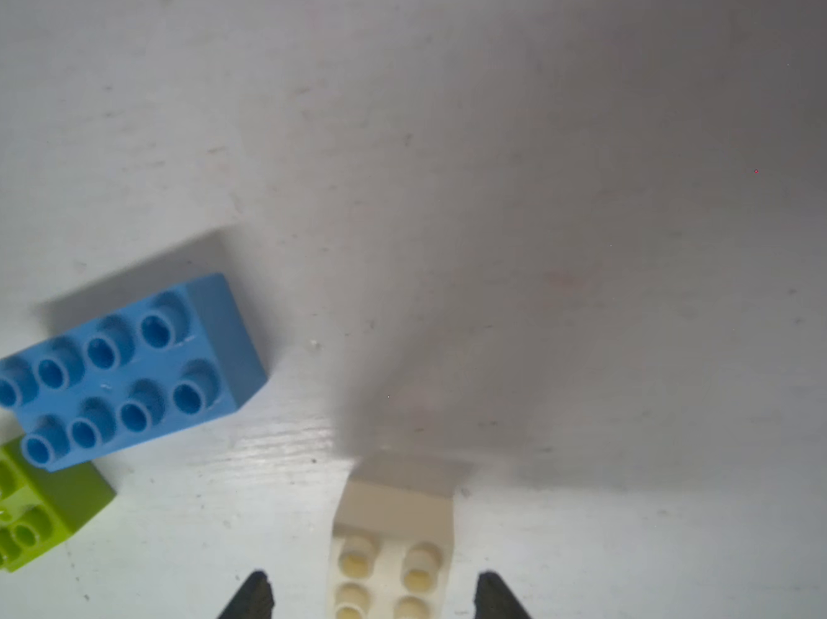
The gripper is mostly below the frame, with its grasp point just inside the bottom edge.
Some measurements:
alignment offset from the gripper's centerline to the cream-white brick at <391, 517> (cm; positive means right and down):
[0.7, -0.1]
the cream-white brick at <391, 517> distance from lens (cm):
11.4
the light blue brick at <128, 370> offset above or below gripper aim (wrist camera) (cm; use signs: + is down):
-3.9
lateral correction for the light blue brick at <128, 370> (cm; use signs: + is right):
-6.0
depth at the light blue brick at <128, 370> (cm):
10.4
